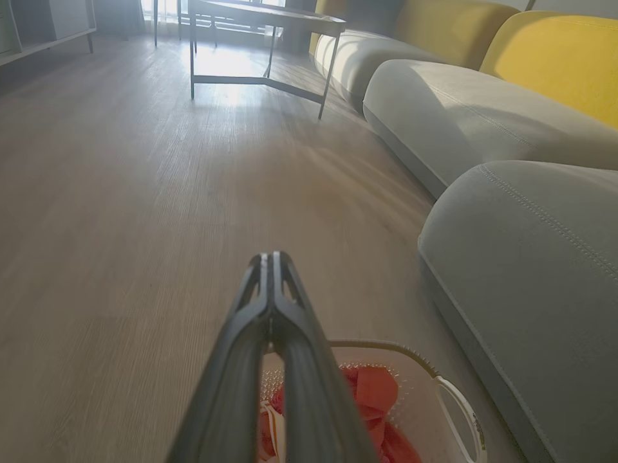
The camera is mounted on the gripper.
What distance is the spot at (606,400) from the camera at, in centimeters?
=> Approximately 39.6 centimeters.
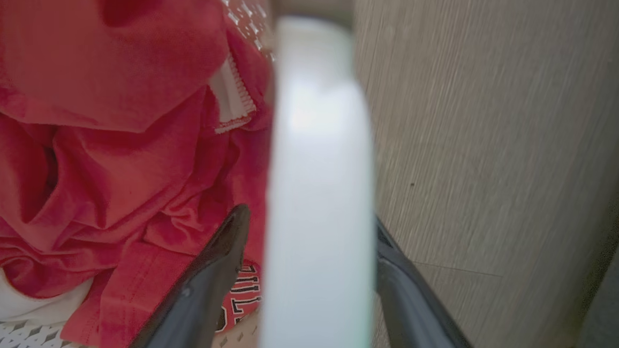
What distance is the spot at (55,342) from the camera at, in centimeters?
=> Approximately 14.8 centimeters.
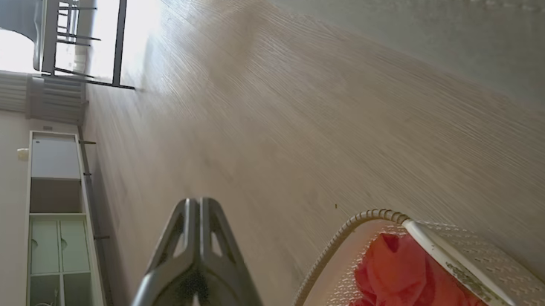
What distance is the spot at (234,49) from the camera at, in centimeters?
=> Approximately 99.4 centimeters.
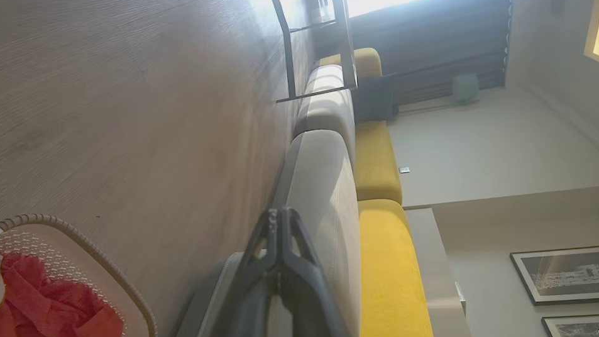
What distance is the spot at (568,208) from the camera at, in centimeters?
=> Approximately 267.7 centimeters.
